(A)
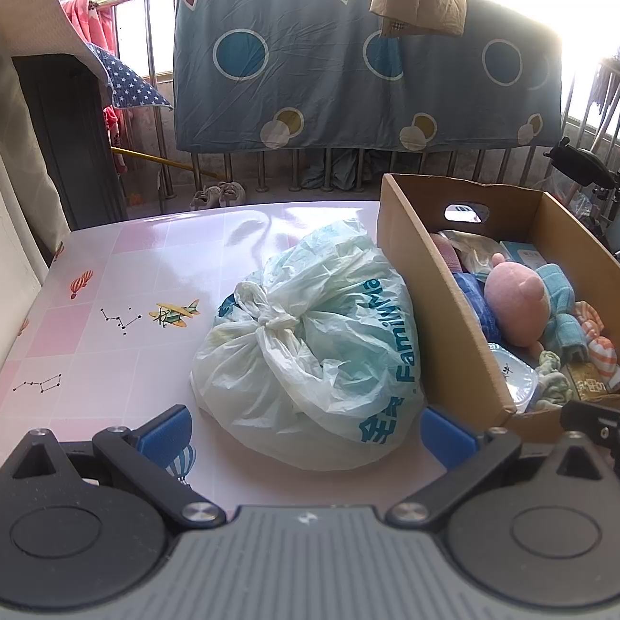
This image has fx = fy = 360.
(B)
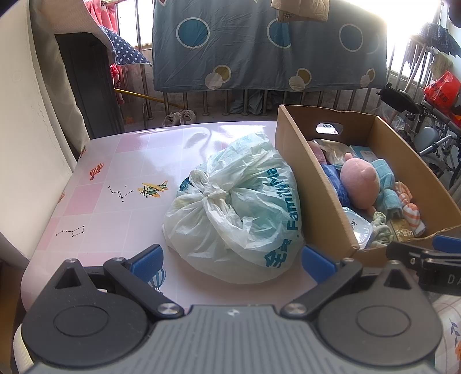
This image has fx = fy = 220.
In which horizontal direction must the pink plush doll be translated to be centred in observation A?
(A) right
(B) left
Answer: B
